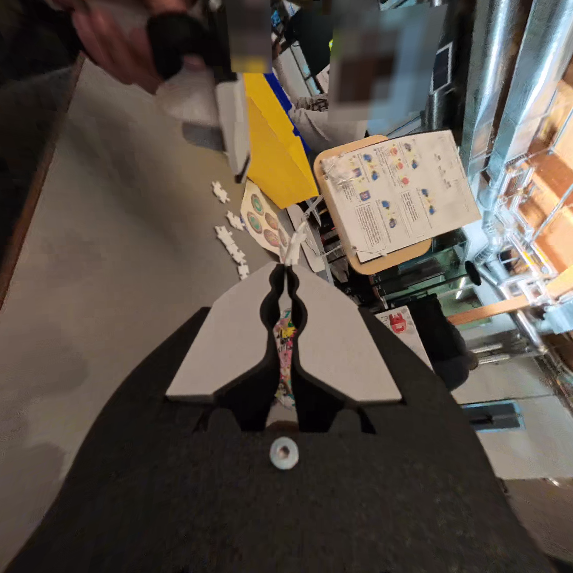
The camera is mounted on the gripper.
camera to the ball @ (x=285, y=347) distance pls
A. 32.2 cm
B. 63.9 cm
A
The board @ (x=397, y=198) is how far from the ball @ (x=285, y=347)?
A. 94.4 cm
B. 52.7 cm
B
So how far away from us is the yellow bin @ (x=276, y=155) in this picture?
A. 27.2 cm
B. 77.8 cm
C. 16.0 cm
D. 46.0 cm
D
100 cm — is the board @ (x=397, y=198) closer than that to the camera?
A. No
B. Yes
B
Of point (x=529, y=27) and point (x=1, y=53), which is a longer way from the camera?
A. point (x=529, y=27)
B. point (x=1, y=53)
A
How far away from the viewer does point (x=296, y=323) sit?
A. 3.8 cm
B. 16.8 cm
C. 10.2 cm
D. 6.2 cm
C
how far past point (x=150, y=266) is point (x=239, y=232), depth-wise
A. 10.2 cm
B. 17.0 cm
B
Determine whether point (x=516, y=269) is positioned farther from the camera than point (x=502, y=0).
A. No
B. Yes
B
